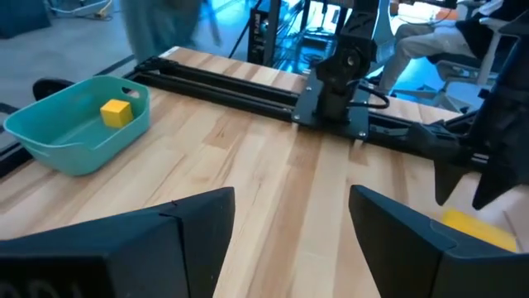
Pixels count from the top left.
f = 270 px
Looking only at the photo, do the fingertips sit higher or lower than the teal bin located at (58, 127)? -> Lower.
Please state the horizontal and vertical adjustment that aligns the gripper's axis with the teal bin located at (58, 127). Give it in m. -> 0.299 m to the left, then 0.038 m down.
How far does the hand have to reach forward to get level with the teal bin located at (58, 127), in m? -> Approx. 0.257 m.
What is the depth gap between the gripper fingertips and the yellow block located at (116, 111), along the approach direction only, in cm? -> Approx. 28.5 cm.
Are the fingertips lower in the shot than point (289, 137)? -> Yes.
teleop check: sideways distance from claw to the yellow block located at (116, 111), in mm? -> 229 mm to the left.
